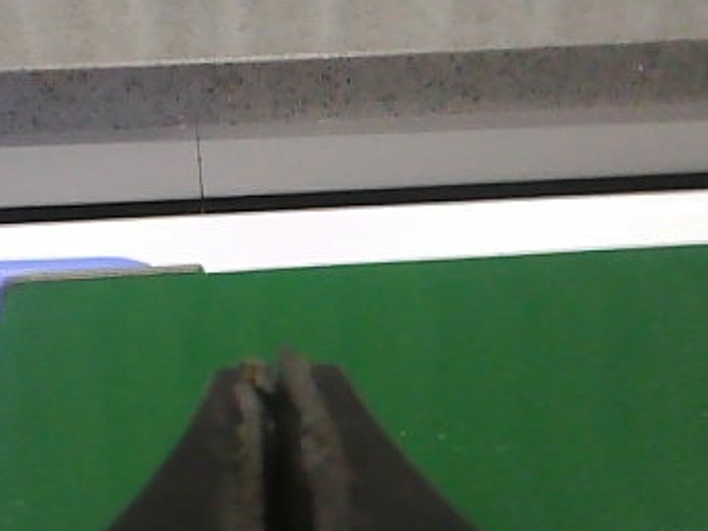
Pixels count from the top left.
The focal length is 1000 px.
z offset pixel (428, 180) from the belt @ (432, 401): 27.7 centimeters
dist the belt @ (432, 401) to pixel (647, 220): 28.6 centimeters
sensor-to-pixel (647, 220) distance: 55.4 centimeters
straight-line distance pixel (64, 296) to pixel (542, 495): 18.6 centimeters
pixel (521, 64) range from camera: 54.3 centimeters
